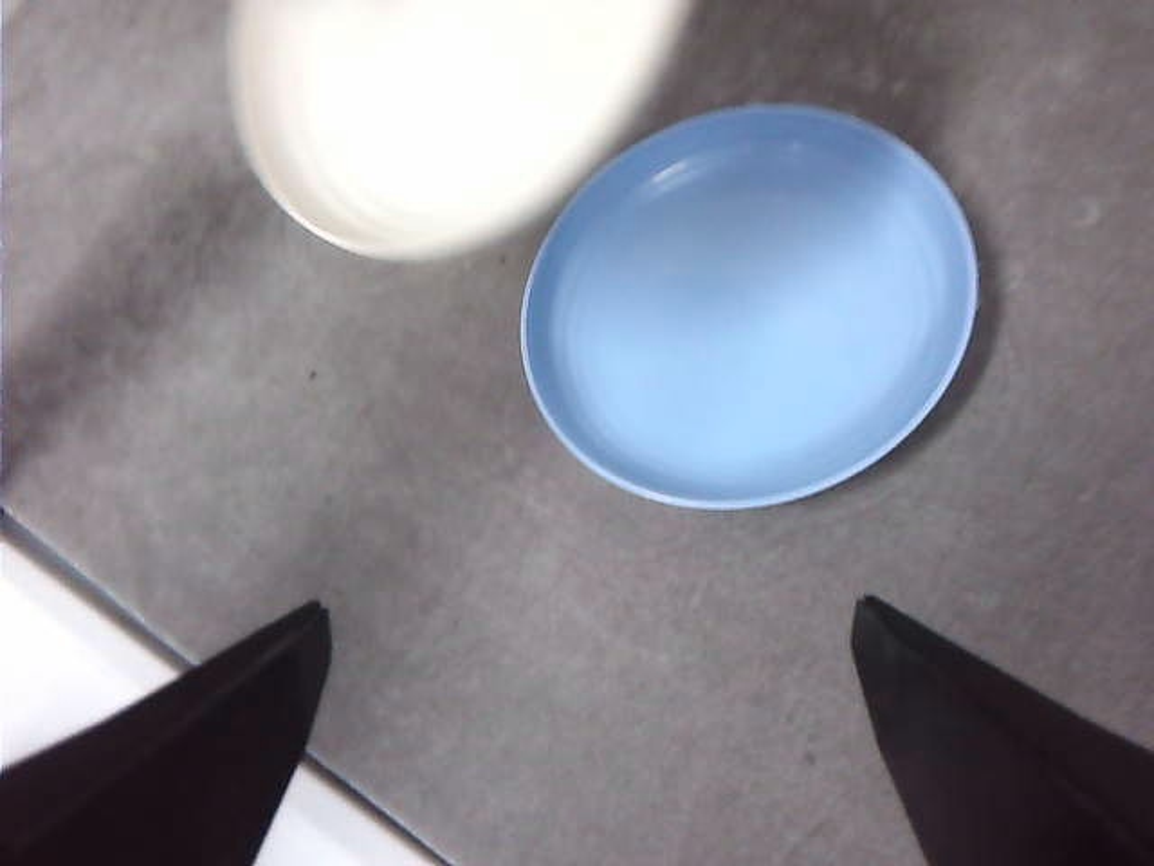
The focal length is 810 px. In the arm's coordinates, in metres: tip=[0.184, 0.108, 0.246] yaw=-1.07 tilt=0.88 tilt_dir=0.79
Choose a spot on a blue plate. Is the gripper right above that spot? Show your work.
Blue plate: at (751, 298)
Where the gripper would land: (781, 755)
Offset right in the picture ≈ 0.008 m (measured in the arm's xy plane; from this camera angle, the point appears left of the landing spot)
Offset up in the picture ≈ 0.198 m
Picture right, in the arm's axes = (cos(yaw), sin(yaw)) = (cos(-1.07), sin(-1.07)) = (0.480, -0.877)
Picture up, in the arm's axes = (-sin(yaw), cos(yaw)) = (0.877, 0.480)
Move = offset right × picture right + offset up × picture up = 0.008 × (0.480, -0.877) + 0.198 × (0.877, 0.480) = (0.177, 0.088) m
Goal = tip + move = (0.184, 0.108) + (0.177, 0.088) = (0.361, 0.196) m
Distance to move = √(0.177² + 0.088²) = 0.198 m
Lined up (within 0.02 m)? 0.198 ≥ 0.02, so no
